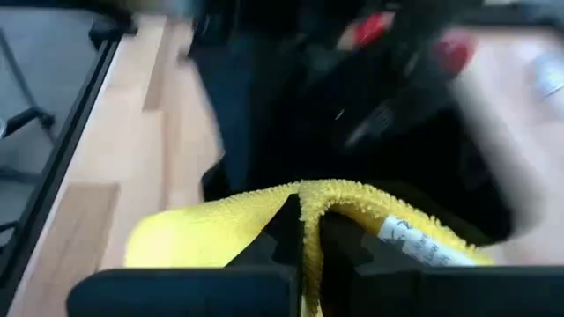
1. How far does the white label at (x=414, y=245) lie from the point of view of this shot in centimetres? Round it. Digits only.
7
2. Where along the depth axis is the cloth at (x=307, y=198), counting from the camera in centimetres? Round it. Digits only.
9
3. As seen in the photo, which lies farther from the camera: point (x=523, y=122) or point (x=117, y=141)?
point (x=523, y=122)
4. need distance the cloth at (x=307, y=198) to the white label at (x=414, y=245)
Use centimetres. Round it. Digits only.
3
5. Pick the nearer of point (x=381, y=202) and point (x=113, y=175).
point (x=381, y=202)
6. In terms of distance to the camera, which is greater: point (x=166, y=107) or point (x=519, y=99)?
point (x=519, y=99)
